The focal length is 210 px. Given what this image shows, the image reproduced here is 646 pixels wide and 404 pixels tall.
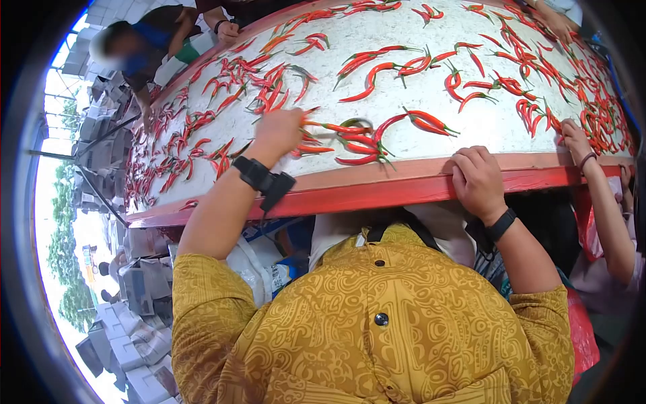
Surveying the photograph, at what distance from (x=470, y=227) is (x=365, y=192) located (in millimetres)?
207

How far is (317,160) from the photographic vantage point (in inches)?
15.51

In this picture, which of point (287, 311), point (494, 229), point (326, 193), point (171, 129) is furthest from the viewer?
point (171, 129)

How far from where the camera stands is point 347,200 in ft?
1.183

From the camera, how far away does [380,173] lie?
14.26 inches

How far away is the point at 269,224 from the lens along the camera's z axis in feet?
2.306

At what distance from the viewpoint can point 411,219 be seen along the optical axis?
17.56 inches

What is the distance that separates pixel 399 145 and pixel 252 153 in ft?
0.842

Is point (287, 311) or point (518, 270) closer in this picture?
point (287, 311)

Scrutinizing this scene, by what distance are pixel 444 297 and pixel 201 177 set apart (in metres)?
0.599

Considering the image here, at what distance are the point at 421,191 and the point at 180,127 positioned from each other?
778 mm

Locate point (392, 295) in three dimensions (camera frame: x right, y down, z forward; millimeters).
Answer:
(55, 87, 182)

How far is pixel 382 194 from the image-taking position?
34.4cm

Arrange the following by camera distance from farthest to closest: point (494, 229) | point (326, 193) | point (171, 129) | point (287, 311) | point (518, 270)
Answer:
point (171, 129) → point (326, 193) → point (494, 229) → point (518, 270) → point (287, 311)

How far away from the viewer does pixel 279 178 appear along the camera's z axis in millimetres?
315

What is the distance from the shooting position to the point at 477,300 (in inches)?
6.01

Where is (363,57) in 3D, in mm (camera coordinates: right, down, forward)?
(60, -326, 373)

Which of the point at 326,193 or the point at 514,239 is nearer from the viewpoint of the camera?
the point at 514,239

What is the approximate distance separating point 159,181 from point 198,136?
11.41 inches

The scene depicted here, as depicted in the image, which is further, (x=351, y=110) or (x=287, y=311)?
(x=351, y=110)

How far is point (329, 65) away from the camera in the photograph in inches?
15.79

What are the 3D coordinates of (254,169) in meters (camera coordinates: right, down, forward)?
(-0.118, -0.051, 0.282)

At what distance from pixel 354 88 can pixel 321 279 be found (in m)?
0.368
